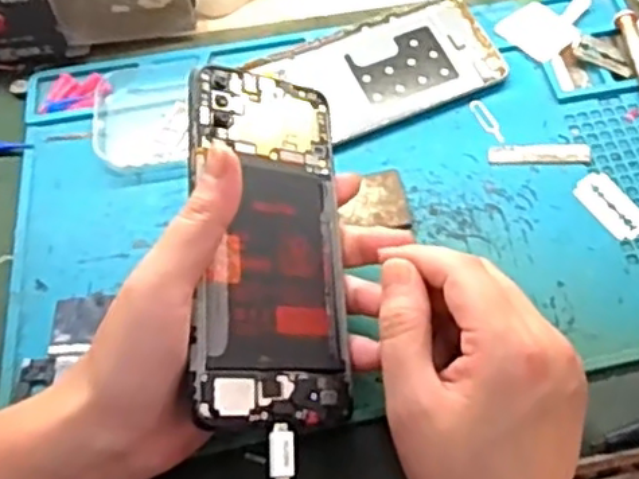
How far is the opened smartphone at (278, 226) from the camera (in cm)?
35.0
